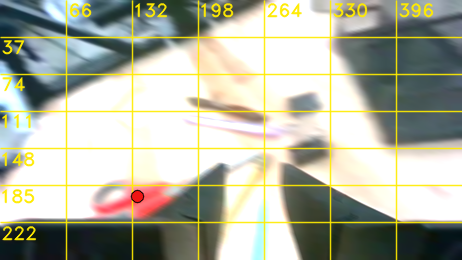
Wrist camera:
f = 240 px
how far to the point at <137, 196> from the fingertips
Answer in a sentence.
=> I estimate 6.5 inches.
